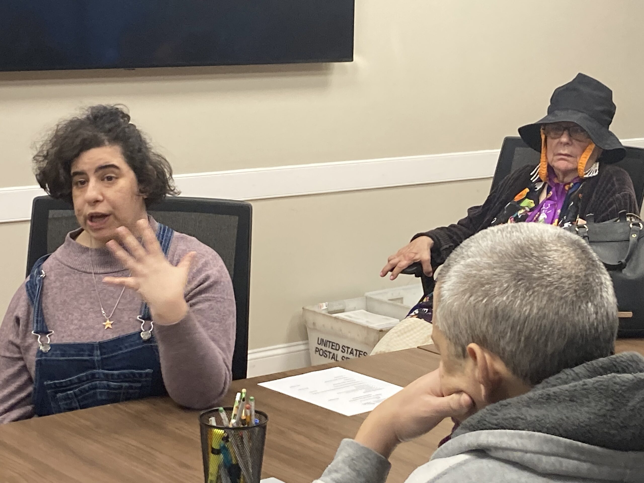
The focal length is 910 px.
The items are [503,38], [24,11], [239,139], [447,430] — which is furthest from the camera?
[503,38]

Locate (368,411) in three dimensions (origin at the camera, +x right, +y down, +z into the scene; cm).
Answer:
(8, 29, 156)

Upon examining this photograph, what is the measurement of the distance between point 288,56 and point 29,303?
6.42 feet

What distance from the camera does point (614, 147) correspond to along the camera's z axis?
290 centimetres

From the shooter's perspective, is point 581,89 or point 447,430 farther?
point 581,89

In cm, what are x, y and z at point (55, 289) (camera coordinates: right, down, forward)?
(-54, 10, 183)

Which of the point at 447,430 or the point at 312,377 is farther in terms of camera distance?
the point at 312,377

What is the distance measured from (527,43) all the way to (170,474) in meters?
3.38

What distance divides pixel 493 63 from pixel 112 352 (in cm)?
288

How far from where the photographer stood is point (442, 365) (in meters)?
1.05

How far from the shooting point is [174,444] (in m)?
1.42

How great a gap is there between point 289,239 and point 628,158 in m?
1.37

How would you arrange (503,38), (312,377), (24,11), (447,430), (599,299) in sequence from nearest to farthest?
1. (599,299)
2. (447,430)
3. (312,377)
4. (24,11)
5. (503,38)

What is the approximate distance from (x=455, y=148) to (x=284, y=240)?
0.96 meters

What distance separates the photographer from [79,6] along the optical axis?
3.02m

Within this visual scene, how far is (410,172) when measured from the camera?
3980 mm

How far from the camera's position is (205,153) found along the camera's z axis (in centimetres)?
343

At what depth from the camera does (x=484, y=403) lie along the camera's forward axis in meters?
0.99

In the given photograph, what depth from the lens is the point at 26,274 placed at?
2.03 meters

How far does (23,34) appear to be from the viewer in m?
2.93

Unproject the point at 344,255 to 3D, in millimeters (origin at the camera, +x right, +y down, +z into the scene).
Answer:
(94, 60, 3889)

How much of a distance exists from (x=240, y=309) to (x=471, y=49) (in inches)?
97.5

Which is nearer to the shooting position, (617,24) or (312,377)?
(312,377)
